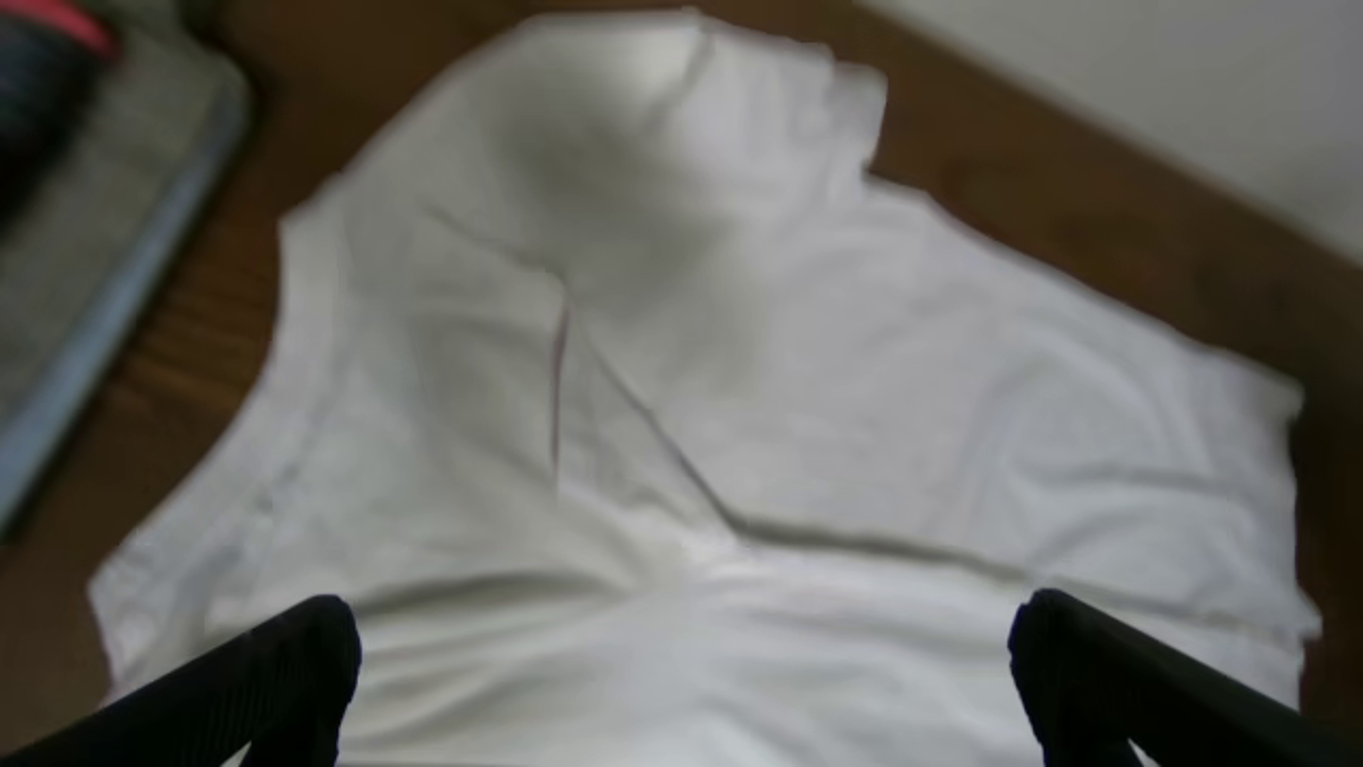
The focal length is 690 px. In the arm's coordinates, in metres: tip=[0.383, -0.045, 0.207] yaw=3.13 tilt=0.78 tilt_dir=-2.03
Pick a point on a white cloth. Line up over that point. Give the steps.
White cloth: at (688, 435)
Going straight down, the gripper lands at: (480, 575)
Gap right in the picture ~ 0.091 m
Gap up in the picture ~ 0.064 m
Picture right, in the arm's axes = (cos(yaw), sin(yaw)) = (cos(3.13), sin(3.13)) = (-1.000, 0.012)
Picture up, in the arm's axes = (-sin(yaw), cos(yaw)) = (-0.012, -1.000)
Move = gap right * picture right + gap up * picture up = 0.091 * (-1.000, 0.012) + 0.064 * (-0.012, -1.000) = (-0.092, -0.063) m
Goal = tip + move = (0.383, -0.045) + (-0.092, -0.063) = (0.291, -0.108) m
Distance to move = sqrt((-0.092)**2 + (-0.063)**2) = 0.112 m
Lined up to begin with (within 0.02 m)? 0.112 >= 0.02, so no
